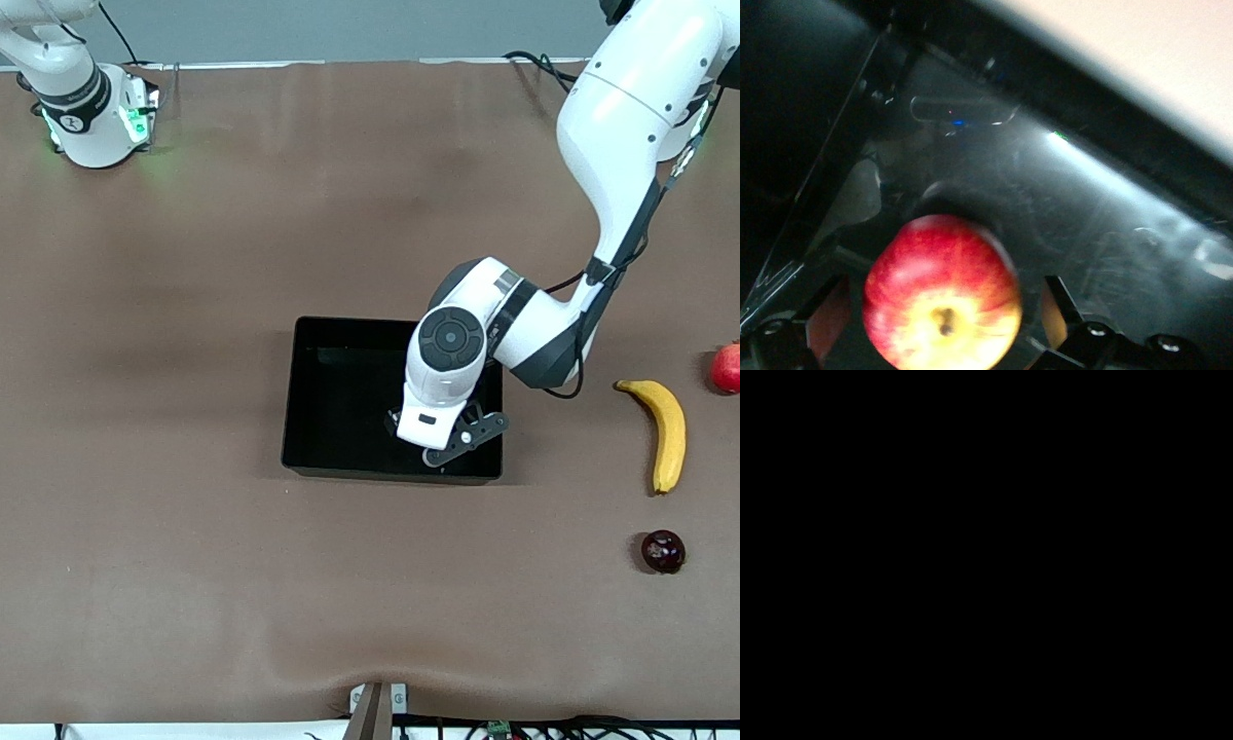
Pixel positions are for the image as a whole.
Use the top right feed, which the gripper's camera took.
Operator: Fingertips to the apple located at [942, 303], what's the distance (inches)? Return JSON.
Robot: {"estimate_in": 1.4}
